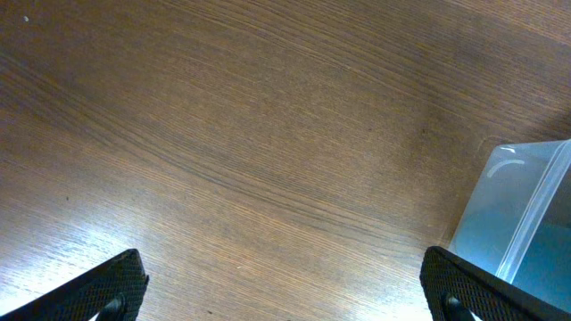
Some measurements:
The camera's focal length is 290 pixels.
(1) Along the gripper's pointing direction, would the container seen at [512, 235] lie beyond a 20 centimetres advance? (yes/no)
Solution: no
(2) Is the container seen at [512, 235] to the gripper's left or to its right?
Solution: right
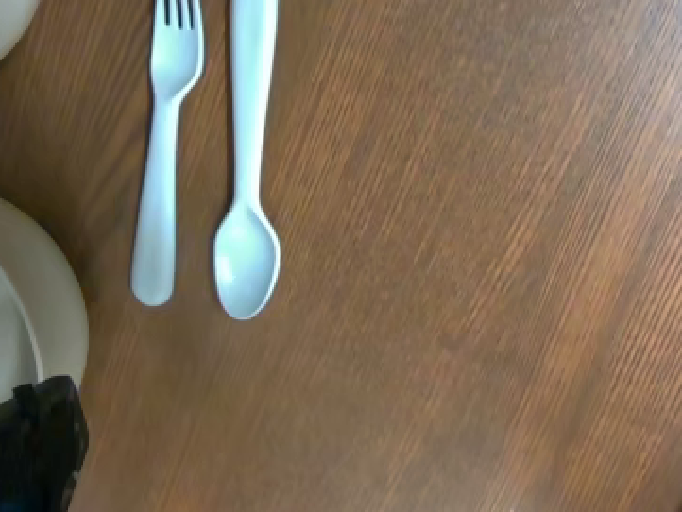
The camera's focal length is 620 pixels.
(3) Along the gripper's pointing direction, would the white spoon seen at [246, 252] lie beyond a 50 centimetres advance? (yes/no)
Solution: no
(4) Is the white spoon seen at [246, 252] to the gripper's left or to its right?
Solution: left
